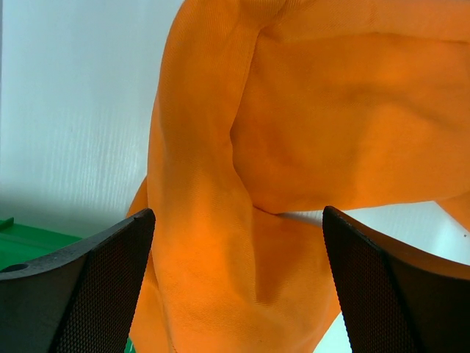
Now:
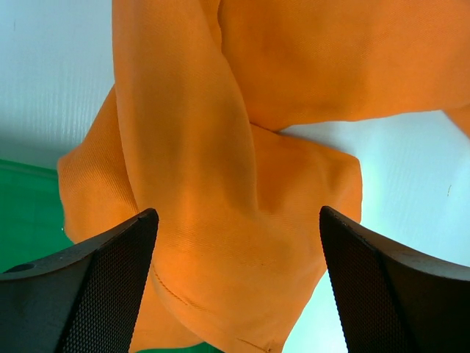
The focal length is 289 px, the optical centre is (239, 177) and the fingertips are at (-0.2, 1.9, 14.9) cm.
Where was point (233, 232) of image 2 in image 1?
[235, 314]
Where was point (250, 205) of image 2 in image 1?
[250, 290]
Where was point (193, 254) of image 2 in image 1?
[204, 332]
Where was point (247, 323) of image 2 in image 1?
out of view
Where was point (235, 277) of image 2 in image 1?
[238, 350]
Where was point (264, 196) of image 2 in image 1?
[262, 281]
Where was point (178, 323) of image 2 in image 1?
out of view
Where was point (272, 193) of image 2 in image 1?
[269, 279]
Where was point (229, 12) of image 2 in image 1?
[239, 128]
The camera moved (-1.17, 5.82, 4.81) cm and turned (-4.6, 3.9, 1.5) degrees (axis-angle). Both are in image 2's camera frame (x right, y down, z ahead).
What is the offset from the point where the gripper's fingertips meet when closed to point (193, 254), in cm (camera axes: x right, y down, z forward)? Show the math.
Same point in image 1: (204, 332)
Lens distortion: small
Corrected for the turn = (204, 332) rotated by (4.6, -3.9, -1.5) degrees = (189, 306)
Shift in y = 306 - 254 = 52 px
Pixels from centre = 306 - 177 = 129 px
Depth = (focal length * move down - pixels from centre * move ahead) / shift = (289 * 5.82 - 129 * 4.81) / 52 = (1681.98 - 620.49) / 52 = 1061.49 / 52 = 20.4 cm
Right of the camera = (x - centre x) * depth / focal length = (193 - 239) * 20.4 / 289 = -3.2 cm
Down from the camera = (y - centre y) * depth / focal length = (254 - 177) * 20.4 / 289 = 5.4 cm
From the fingertips = (right, down, depth) - fingertips = (-3.2, 5.4, 20.4) - (-0.2, 1.9, 14.9) = (-3.0, 3.5, 5.5) cm
If I closed now, would that point be between the fingertips? no
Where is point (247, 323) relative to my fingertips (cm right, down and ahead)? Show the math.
Same point in image 1: out of view, so can't triangulate
Estimated depth: about 24.7 cm
Right of the camera = (x - centre x) * depth / focal length = (247 - 239) * 24.7 / 289 = 0.7 cm
Down from the camera = (y - centre y) * depth / focal length = (323 - 177) * 24.7 / 289 = 12.5 cm
From the fingertips = (right, down, depth) - fingertips = (0.7, 12.5, 24.7) - (-0.2, 1.9, 14.9) = (0.9, 10.6, 9.8) cm
If I closed now, would that point be between the fingertips? no
